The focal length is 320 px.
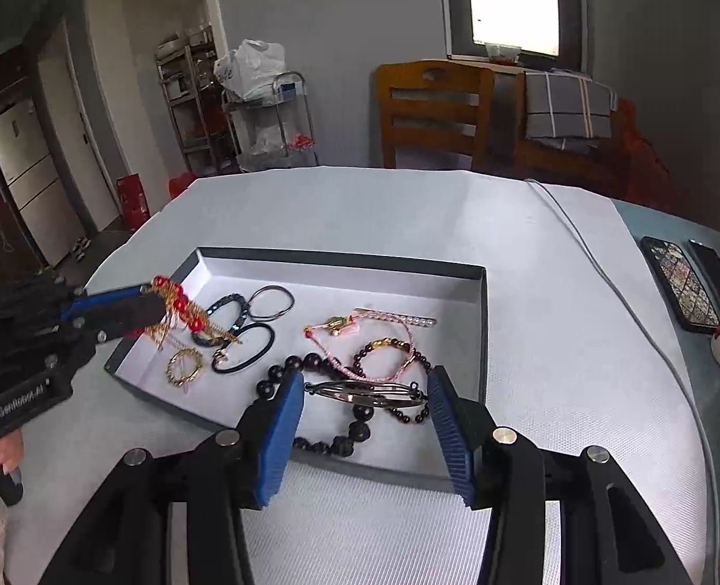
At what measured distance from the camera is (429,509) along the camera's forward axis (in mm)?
158

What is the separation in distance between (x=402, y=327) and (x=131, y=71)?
2566 millimetres

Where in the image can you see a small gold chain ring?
(184, 368)

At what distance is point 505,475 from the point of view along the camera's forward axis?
61mm

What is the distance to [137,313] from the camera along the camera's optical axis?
0.132 m

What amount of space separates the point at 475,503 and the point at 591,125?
1.086 metres

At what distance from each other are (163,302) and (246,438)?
4.06 inches

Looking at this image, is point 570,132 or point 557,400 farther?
point 570,132

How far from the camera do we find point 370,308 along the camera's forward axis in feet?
0.918

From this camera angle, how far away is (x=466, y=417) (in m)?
0.085

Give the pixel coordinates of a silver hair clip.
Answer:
(364,393)

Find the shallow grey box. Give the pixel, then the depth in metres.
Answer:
[484, 321], 0.214 metres

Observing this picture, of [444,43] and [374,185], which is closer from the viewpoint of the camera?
[374,185]

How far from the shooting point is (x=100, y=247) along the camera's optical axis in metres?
2.175

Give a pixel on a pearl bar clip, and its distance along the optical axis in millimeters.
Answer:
(399,319), 265 millimeters

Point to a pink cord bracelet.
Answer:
(378, 352)

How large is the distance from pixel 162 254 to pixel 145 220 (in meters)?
1.981

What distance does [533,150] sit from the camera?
2.794 ft

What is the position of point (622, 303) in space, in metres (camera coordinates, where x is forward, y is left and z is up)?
(0.246, -0.264, -0.010)

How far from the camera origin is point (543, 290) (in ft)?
0.897

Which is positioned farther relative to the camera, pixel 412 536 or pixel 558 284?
pixel 558 284

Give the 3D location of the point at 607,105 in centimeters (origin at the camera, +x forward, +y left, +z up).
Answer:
(63.9, -75.4, 57.6)

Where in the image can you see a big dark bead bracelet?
(325, 410)
